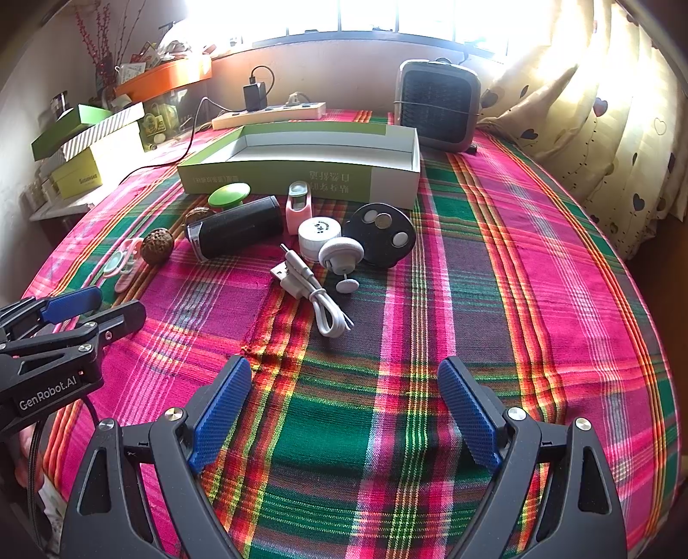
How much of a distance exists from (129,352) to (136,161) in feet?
1.77

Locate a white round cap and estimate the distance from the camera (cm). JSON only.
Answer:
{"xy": [318, 234], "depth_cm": 15.8}

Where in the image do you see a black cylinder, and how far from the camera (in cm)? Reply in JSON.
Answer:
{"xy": [237, 232], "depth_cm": 16.3}

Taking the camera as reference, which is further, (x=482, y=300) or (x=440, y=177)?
(x=440, y=177)

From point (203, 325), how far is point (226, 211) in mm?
79

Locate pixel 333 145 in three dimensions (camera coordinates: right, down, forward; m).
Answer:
(-0.011, -0.187, 0.312)

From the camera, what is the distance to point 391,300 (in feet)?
0.49

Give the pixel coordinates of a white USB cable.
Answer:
(314, 297)

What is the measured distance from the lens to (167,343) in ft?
0.42

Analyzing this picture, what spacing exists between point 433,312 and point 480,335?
1.19 inches

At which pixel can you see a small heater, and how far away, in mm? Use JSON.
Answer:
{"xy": [439, 105], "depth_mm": 275}

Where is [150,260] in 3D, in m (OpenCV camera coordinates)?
(-0.144, -0.021, 0.161)

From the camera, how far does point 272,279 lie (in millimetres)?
159

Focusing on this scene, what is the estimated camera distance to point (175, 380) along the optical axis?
0.370ft

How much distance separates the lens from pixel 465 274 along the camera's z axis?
0.16m

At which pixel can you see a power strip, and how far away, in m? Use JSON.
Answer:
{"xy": [269, 114], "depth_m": 0.450}

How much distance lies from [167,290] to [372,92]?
638 millimetres

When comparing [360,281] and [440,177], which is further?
[440,177]

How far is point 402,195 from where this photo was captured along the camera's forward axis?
0.20 meters

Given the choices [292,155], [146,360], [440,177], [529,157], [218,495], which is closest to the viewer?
[218,495]

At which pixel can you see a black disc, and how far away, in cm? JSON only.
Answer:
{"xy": [383, 234], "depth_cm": 16.1}

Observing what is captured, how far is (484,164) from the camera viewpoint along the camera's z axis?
1.011 ft

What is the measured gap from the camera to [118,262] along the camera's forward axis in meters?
0.14
